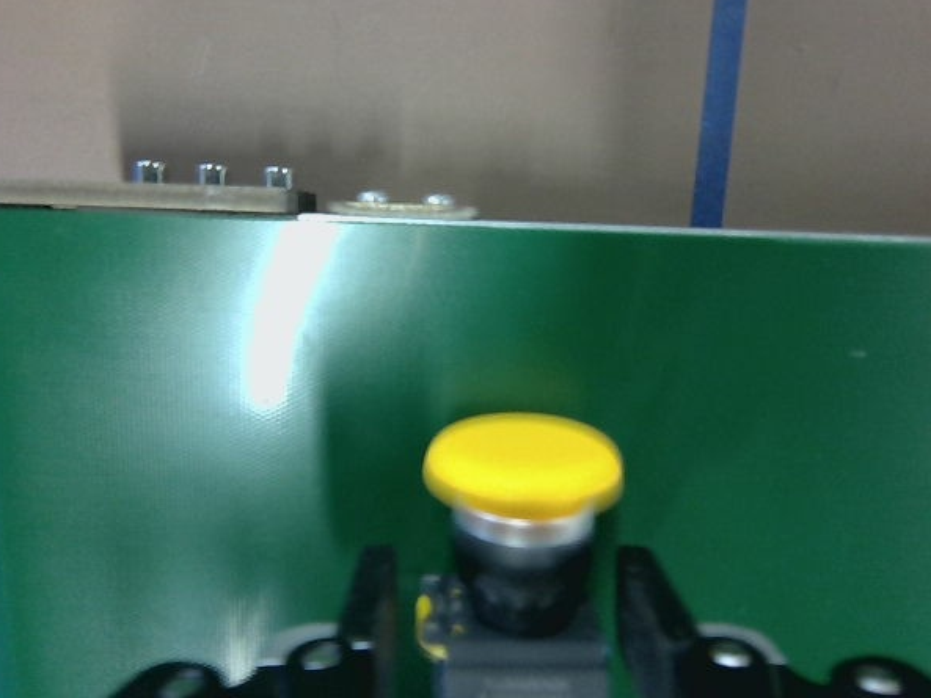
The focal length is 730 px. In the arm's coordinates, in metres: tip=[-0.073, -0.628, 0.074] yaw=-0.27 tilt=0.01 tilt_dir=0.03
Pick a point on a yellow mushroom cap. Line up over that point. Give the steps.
Yellow mushroom cap: at (525, 468)
Going straight down, the gripper lands at: (515, 585)
Offset right in the image ≈ 0.001 m
Offset up in the image ≈ 0.029 m
Image right, in the arm's axes = (cos(yaw), sin(yaw)) = (cos(-0.27), sin(-0.27)) = (0.964, -0.267)
Image up, in the arm's axes = (-sin(yaw), cos(yaw)) = (0.267, 0.964)
Move = offset right · image right + offset up · image up = 0.001 · (0.964, -0.267) + 0.029 · (0.267, 0.964) = (0.009, 0.028) m
New position = tip + move = (-0.073, -0.628) + (0.009, 0.028) = (-0.064, -0.600) m
Length of the move = √(0.009² + 0.028²) = 0.029 m
Already lined up (within 0.02 m)? 0.029 ≥ 0.02, so no
